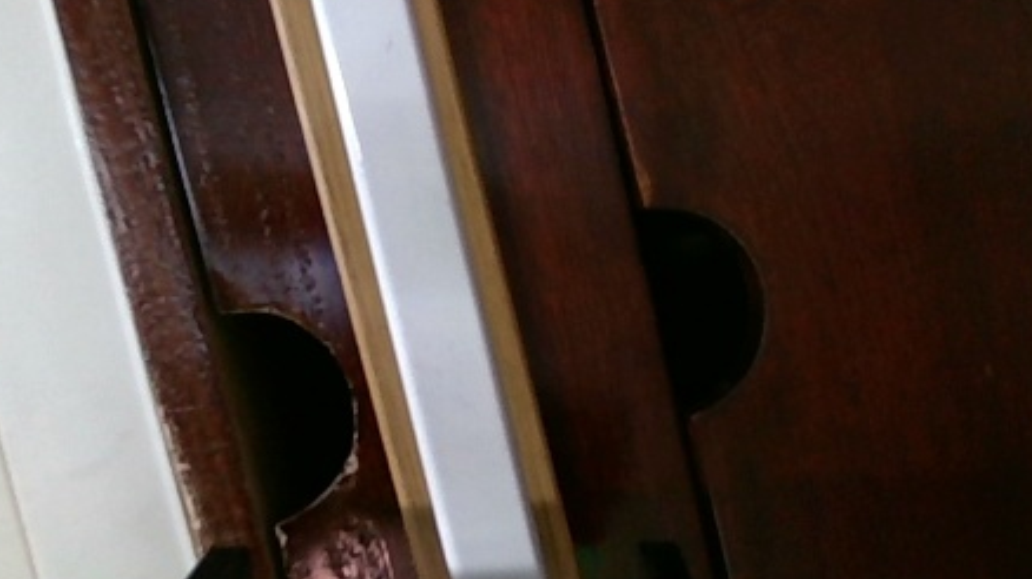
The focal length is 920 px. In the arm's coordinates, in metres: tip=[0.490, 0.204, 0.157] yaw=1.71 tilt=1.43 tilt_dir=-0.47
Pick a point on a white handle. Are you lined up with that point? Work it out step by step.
White handle: at (430, 290)
Where the gripper would land if it went straight down: (707, 458)
Offset right in the image ≈ -0.027 m
Offset up in the image ≈ 0.044 m
Image right, in the arm's axes = (cos(yaw), sin(yaw)) = (cos(1.71), sin(1.71)) = (-0.139, 0.990)
Image up, in the arm's axes = (-sin(yaw), cos(yaw)) = (-0.990, -0.139)
Move = offset right × image right + offset up × image up = -0.027 × (-0.139, 0.990) + 0.044 × (-0.990, -0.139) = (-0.040, -0.033) m
Goal = tip + move = (0.490, 0.204) + (-0.040, -0.033) = (0.450, 0.171) m
Distance to move = √((-0.040)² + (-0.033)²) = 0.052 m
Lined up (within 0.02 m)? 0.052 ≥ 0.02, so no
